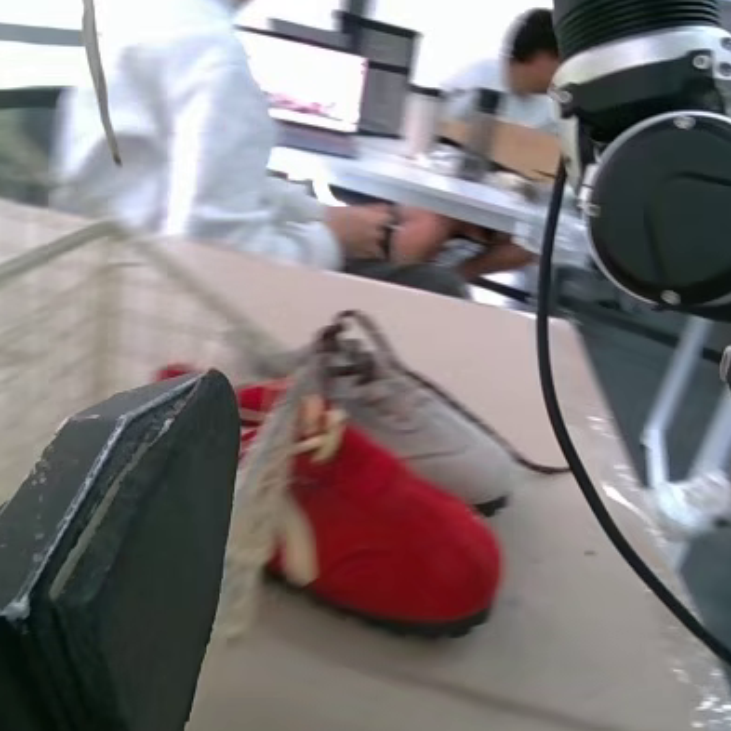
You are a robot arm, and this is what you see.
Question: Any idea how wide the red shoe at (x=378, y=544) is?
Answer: Roughly 6.3 cm

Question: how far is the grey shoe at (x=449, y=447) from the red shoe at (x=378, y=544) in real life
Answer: Roughly 8.1 cm

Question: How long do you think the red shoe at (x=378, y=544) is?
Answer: Roughly 9.3 cm

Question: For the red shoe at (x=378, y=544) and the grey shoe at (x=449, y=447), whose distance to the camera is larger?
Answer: The grey shoe

